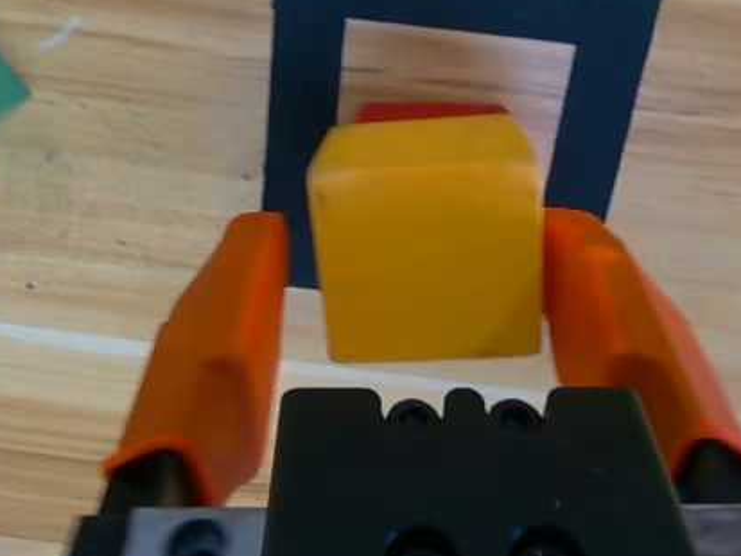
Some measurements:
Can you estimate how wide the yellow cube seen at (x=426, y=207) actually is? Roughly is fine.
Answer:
4cm
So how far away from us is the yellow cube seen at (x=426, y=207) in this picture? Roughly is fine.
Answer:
12cm
